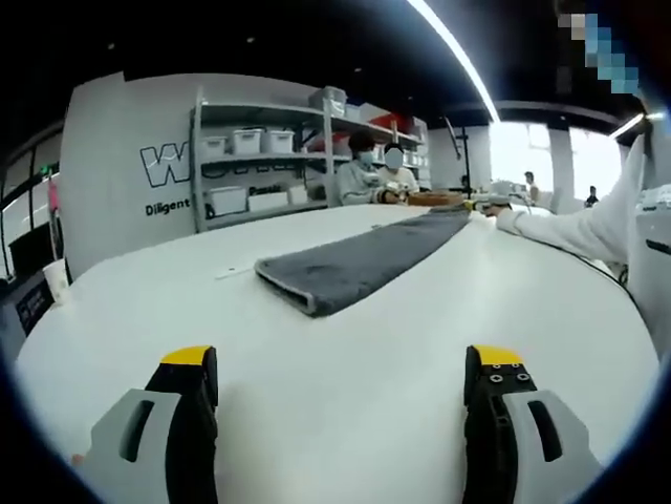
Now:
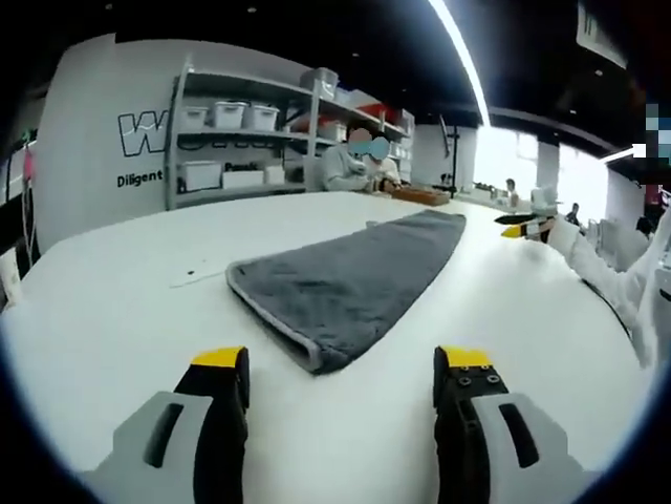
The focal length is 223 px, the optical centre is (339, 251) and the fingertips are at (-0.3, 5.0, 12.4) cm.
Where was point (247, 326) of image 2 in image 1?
[272, 297]
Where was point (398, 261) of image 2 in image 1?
[393, 250]
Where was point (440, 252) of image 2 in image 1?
[435, 241]
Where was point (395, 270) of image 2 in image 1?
[389, 256]
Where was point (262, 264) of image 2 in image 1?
[284, 259]
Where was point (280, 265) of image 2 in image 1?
[300, 256]
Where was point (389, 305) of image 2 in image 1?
[375, 276]
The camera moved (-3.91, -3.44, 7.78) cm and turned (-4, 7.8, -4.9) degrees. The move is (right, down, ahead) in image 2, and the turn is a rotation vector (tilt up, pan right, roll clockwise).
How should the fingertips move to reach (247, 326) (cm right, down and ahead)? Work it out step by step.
Same point in image 1: (272, 297)
Lens distortion: too large to triangulate
Depth by eye ≈ 16.1 cm
Right of the camera ≈ -7.4 cm
Down from the camera ≈ 6.0 cm
Offset = (right, down, depth) - fingertips = (-7.4, 6.0, 16.1) - (-0.3, 5.0, 12.4) = (-7.1, 1.0, 3.7) cm
Would the fingertips close on that exact spot? no
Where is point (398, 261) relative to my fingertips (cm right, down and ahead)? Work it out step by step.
Same point in image 1: (393, 250)
Lens distortion: small
With the camera's turn undone = (393, 250) rotated by (4, -7.8, 4.9) degrees = (362, 238)
Disparity in x = 362 - 398 = -36 px
Pixels from centre = 362 - 339 = 23 px
Depth = (focal length × move right - pixels from centre × move ahead) / disparity = (223 × (-3.91) - 23 × 7.78) / (-36) = (-871.93 - 178.94) / (-36) = -1050.87 / (-36) = 29.2 cm
Right of the camera ≈ 8.0 cm
Down from the camera ≈ 1.5 cm
Offset = (right, down, depth) - fingertips = (8.0, 1.5, 29.2) - (-0.3, 5.0, 12.4) = (8.3, -3.5, 16.8) cm
Would the fingertips close on that exact spot? no
